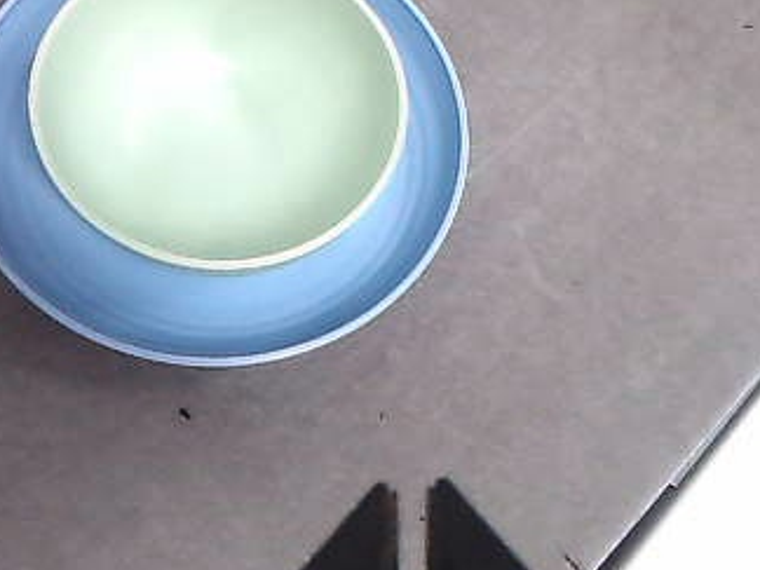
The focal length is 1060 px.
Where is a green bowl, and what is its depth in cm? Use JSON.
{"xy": [216, 99], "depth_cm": 45.5}
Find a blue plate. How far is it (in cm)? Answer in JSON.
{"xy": [144, 306], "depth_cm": 39.7}
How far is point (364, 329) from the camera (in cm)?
43.1
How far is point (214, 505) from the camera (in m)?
0.40
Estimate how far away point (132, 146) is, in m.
0.44
